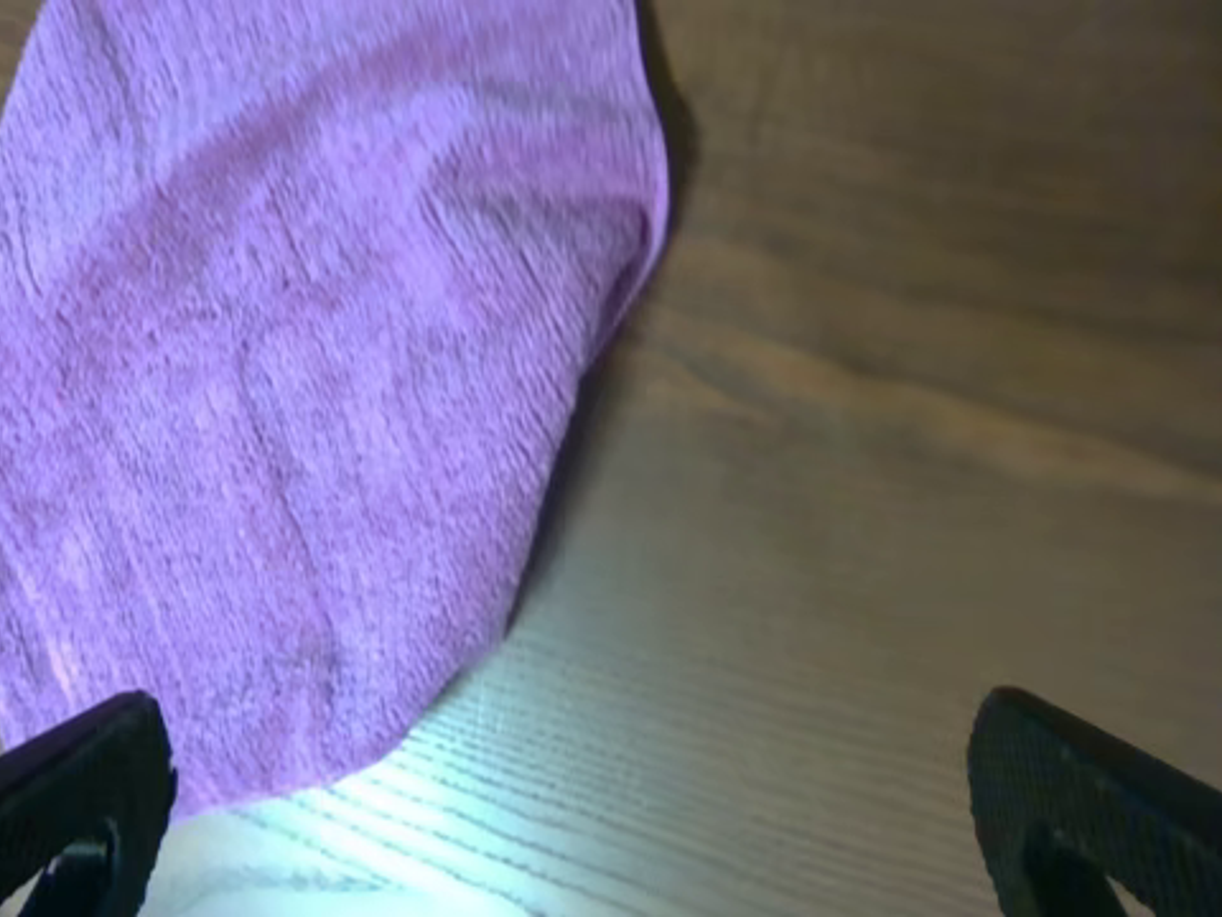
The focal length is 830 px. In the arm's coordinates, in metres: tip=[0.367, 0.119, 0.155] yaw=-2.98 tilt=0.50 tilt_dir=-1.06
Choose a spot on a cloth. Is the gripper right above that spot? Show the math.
Cloth: at (314, 230)
Spot straight below the gripper: (657, 592)
Offset right in the picture ≈ -0.114 m
Offset up in the picture ≈ 0.117 m
Picture right, in the arm's axes = (cos(yaw), sin(yaw)) = (cos(-2.98), sin(-2.98)) = (-0.987, -0.161)
Picture up, in the arm's axes = (-sin(yaw), cos(yaw)) = (0.161, -0.987)
Move = offset right × picture right + offset up × picture up = -0.114 × (-0.987, -0.161) + 0.117 × (0.161, -0.987) = (0.131, -0.097) m
Target = tip + move = (0.367, 0.119) + (0.131, -0.097) = (0.498, 0.022) m
Length of the move = √(0.131² + (-0.097)²) = 0.163 m
Lined up (within 0.02 m)? 0.163 ≥ 0.02, so no
